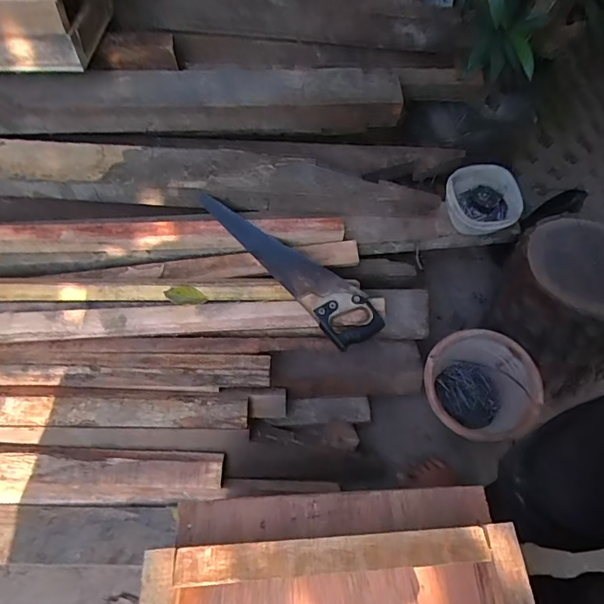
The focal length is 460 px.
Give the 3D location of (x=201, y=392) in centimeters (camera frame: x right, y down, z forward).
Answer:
(-21.8, 19.6, 99.4)

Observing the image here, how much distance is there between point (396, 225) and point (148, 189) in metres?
0.595

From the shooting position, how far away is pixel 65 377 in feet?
3.121

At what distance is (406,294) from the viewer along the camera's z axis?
1115 millimetres

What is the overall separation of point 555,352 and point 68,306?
107.0 cm

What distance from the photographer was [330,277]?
1.010m

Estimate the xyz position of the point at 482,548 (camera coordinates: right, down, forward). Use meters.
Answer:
(0.199, 0.272, 0.508)

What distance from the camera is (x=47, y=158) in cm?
107.7

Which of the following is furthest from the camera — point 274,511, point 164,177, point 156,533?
point 164,177

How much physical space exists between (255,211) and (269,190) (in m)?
0.069

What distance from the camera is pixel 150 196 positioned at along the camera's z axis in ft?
3.593

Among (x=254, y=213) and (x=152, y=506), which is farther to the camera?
(x=254, y=213)

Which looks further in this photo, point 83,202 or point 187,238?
point 83,202

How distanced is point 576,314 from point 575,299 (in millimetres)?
29

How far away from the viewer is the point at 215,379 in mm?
953

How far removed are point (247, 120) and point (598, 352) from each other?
96.4 centimetres

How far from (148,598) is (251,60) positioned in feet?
4.048

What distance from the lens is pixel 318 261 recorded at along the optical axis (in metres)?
1.064

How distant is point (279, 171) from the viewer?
1.085 metres

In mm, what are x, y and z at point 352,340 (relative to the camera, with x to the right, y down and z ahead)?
(103, 78, 943)

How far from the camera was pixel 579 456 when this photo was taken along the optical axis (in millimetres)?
592

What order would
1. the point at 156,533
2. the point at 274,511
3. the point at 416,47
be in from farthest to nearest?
the point at 416,47 → the point at 156,533 → the point at 274,511

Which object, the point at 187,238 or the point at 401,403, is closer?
the point at 187,238
